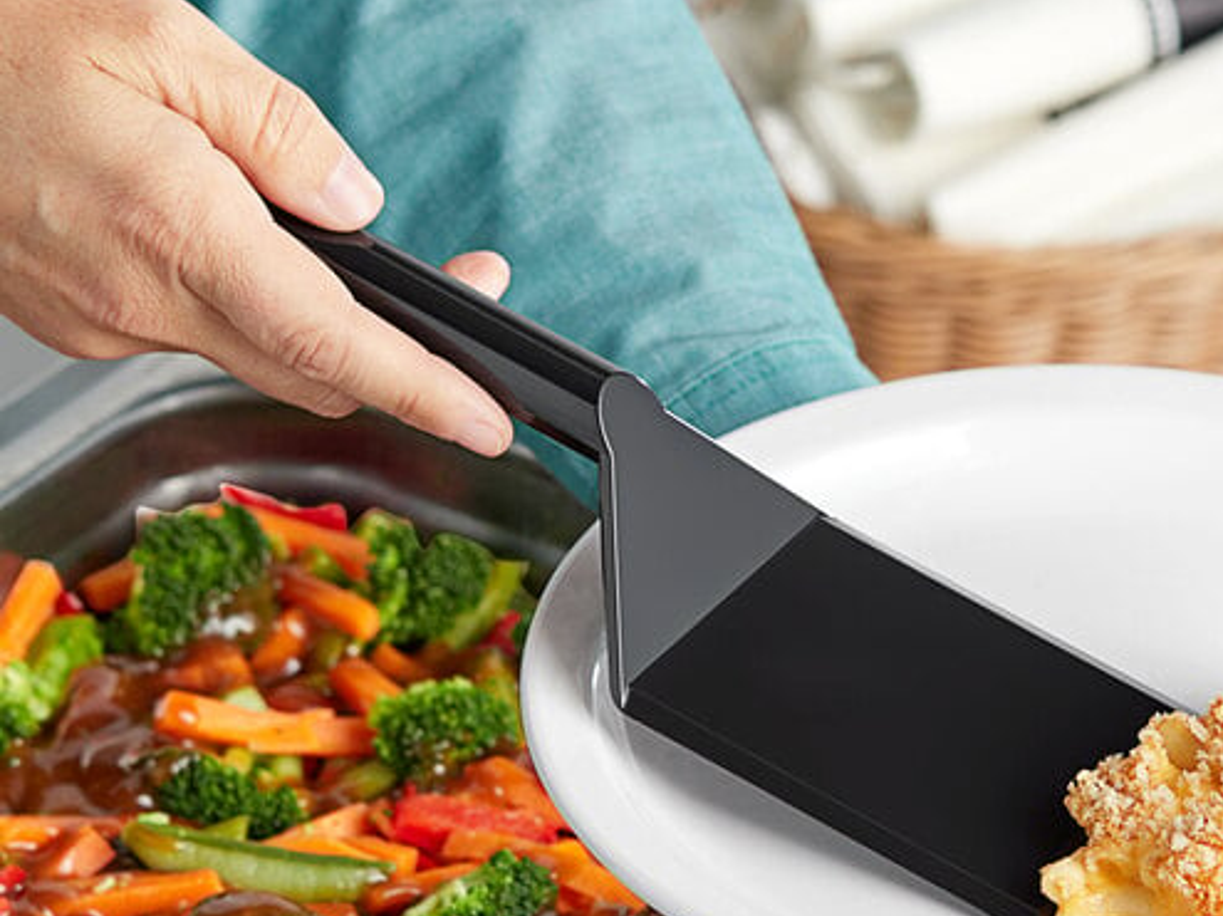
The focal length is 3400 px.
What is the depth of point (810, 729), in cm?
74.1
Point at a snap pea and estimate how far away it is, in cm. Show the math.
Pixel: (253, 862)
Edges: (122, 835), (382, 880)
Size in pixels = sqrt((382 - 122)**2 + (880 - 835)**2) = 264 px
Real size ~ 7.3 cm
Depth = focal length * real size / size in pixels = 3400 * 7.3 / 264 = 94.0 cm
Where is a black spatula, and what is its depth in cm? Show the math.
Pixel: (788, 617)
Edges: (283, 216), (1063, 847)
Size in pixels = sqrt((1063 - 283)**2 + (847 - 216)**2) = 1003 px
Real size ~ 22.2 cm
Depth = focal length * real size / size in pixels = 3400 * 22.2 / 1003 = 75.3 cm
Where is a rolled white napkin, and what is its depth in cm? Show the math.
Pixel: (882, 159)
Edges: (805, 139), (1031, 129)
Size in pixels = sqrt((1031 - 805)**2 + (139 - 129)**2) = 226 px
Real size ~ 7.7 cm
Depth = focal length * real size / size in pixels = 3400 * 7.7 / 226 = 115.8 cm
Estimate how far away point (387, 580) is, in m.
1.05
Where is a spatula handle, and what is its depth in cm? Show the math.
Pixel: (471, 332)
Edges: (276, 209), (595, 414)
Size in pixels = sqrt((595 - 276)**2 + (414 - 209)**2) = 379 px
Real size ~ 8.6 cm
Depth = focal length * real size / size in pixels = 3400 * 8.6 / 379 = 77.2 cm
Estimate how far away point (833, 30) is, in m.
1.18
